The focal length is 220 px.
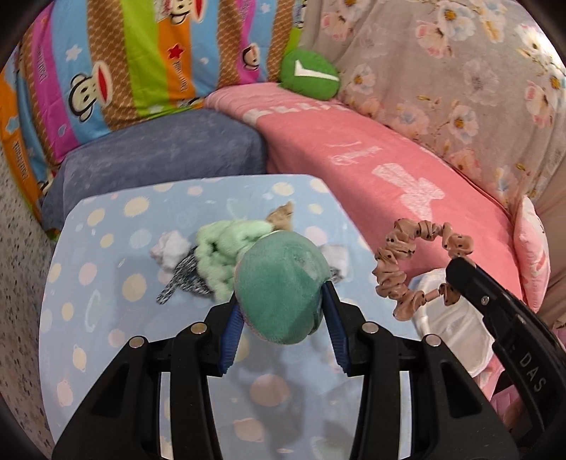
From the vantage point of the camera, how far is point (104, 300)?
24.5 centimetres

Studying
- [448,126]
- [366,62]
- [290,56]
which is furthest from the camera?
[290,56]

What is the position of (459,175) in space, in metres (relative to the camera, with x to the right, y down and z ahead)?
(0.828, -0.253, 0.752)

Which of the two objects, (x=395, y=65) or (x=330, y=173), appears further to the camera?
(x=395, y=65)

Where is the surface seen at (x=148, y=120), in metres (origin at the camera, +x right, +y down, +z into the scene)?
(-0.572, -0.461, 0.702)

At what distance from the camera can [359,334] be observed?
7.3cm

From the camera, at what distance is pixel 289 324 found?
104mm

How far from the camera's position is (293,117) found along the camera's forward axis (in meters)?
0.739

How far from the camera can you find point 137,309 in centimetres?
25.4

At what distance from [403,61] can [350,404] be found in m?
1.234

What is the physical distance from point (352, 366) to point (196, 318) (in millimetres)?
265

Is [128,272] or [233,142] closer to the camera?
[128,272]

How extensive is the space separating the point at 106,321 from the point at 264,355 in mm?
246

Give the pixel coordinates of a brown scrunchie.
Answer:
(407, 262)

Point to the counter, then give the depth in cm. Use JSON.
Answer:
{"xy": [106, 318], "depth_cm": 22.7}

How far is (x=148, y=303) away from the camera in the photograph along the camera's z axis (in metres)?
0.266

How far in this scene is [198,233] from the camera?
0.977ft

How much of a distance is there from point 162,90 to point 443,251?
1077 mm

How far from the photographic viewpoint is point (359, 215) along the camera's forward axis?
546 mm

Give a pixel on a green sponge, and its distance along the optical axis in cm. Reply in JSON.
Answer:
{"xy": [281, 287], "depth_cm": 10.3}
